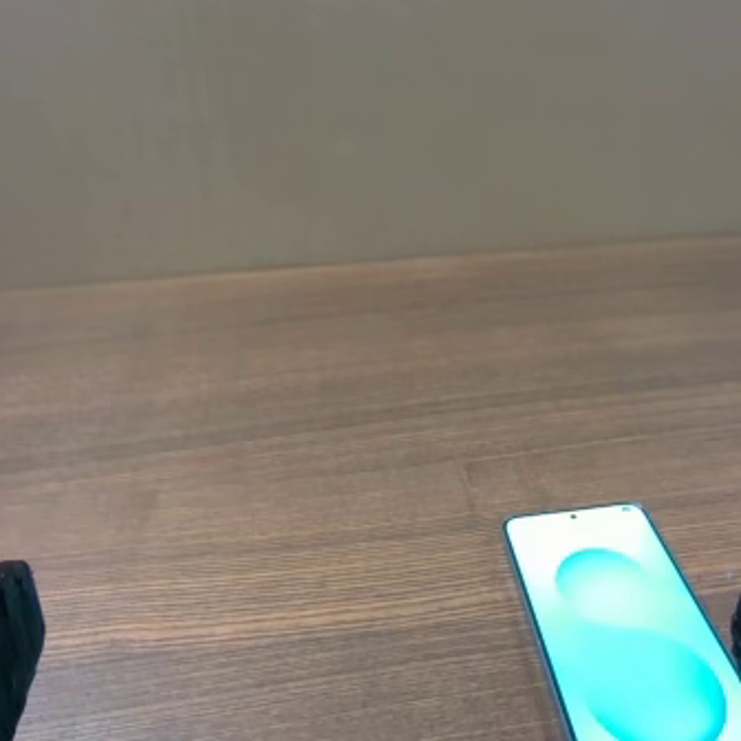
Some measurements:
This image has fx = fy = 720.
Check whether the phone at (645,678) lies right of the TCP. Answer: yes
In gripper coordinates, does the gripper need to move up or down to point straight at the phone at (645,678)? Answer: down
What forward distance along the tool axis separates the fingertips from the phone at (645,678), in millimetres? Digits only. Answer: 116
